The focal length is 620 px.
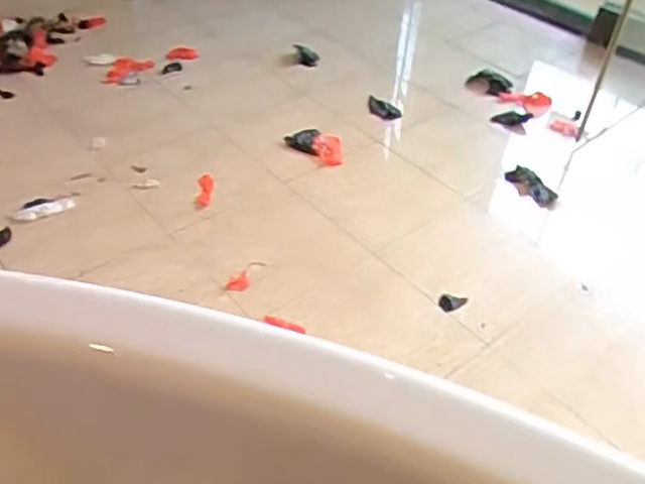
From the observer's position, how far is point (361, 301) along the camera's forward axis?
1153mm

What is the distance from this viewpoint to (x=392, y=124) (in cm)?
157.0

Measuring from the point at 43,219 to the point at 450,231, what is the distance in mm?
861

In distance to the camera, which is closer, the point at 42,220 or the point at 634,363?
the point at 634,363

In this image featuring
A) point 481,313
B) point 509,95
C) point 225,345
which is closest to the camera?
point 225,345

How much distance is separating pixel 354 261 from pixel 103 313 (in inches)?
33.27

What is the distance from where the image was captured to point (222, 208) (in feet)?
4.343

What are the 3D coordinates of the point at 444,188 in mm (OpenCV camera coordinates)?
(280, -123, 1412)

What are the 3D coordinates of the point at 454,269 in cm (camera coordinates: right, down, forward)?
(26.2, 5.5, 122.8)

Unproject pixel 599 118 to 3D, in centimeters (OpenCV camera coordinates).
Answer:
(79.3, -35.4, 177.0)

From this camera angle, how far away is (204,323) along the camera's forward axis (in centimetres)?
37.3

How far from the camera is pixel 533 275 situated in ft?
3.963

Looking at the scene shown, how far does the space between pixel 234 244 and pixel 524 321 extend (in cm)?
57.8

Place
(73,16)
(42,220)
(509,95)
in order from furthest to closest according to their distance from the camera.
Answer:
(73,16), (509,95), (42,220)

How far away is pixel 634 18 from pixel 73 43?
1.680 metres

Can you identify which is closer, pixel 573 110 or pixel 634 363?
pixel 634 363

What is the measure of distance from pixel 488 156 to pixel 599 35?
839 mm

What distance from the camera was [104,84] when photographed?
1689 mm

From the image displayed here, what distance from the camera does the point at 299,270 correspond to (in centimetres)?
120.0

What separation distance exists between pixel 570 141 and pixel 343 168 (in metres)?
0.683

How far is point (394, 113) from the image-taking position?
5.228 ft

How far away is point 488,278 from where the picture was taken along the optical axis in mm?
1212

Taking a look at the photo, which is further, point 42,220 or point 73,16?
point 73,16
